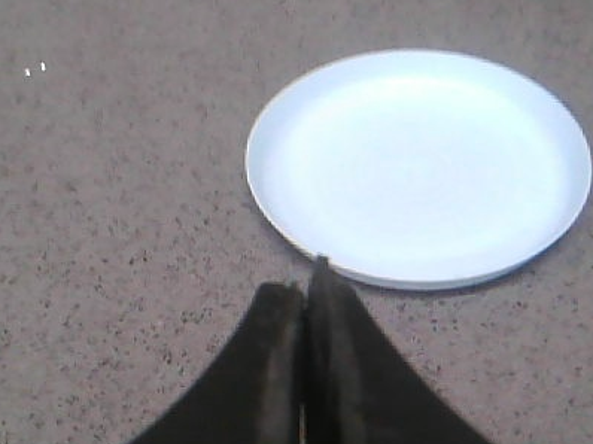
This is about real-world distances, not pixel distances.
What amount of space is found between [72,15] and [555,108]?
0.361 metres

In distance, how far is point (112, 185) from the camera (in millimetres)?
423

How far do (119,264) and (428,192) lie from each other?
0.169m

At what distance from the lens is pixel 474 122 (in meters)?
0.435

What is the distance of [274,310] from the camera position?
11.1 cm

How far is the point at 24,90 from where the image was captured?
19.36 inches

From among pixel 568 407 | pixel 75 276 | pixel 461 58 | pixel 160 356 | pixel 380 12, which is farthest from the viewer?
pixel 380 12

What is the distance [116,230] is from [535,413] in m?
0.228

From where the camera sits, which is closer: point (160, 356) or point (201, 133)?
point (160, 356)

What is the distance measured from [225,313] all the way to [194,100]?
0.562ft

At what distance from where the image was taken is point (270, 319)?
108 mm

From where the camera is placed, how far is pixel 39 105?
1.576 ft

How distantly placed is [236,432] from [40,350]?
0.983ft

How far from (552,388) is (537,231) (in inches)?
3.39

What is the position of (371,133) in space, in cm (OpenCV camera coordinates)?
(4.6, -5.4, 43.8)

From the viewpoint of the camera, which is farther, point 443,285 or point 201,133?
point 201,133

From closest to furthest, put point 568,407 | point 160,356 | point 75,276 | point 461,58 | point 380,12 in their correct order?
point 568,407 → point 160,356 → point 75,276 → point 461,58 → point 380,12

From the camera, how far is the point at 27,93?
1.609 feet

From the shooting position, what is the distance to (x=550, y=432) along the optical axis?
30.4 centimetres

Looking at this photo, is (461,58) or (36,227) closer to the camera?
(36,227)

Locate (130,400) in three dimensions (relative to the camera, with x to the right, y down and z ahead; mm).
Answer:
(-73, 77, 329)

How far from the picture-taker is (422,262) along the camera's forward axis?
1.200 feet

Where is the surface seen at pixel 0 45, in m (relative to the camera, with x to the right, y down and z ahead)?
(-0.216, -0.129, 0.533)
